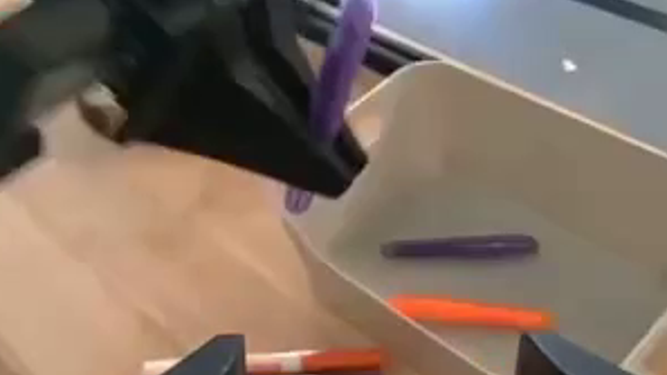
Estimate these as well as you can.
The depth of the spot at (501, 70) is 1937 mm.
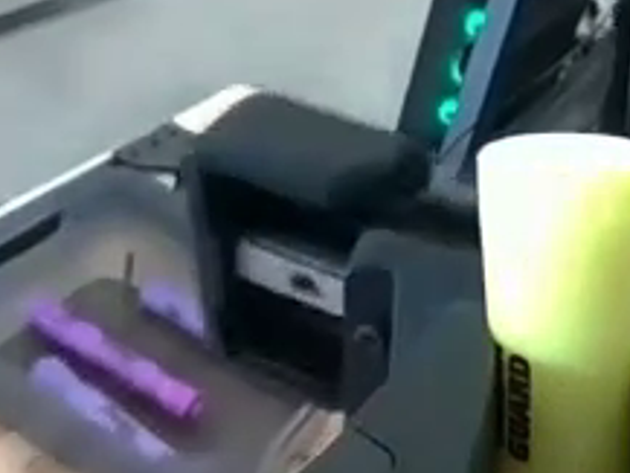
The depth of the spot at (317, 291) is 179 mm.
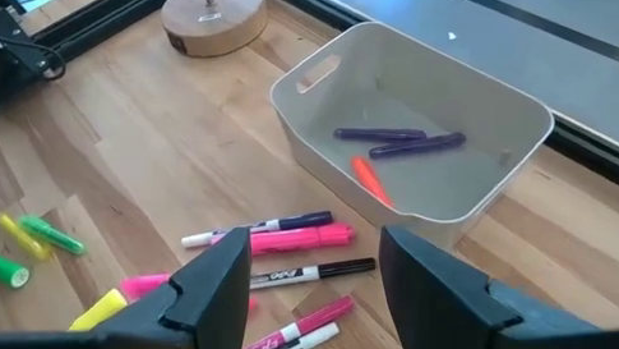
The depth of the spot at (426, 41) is 1827 mm.
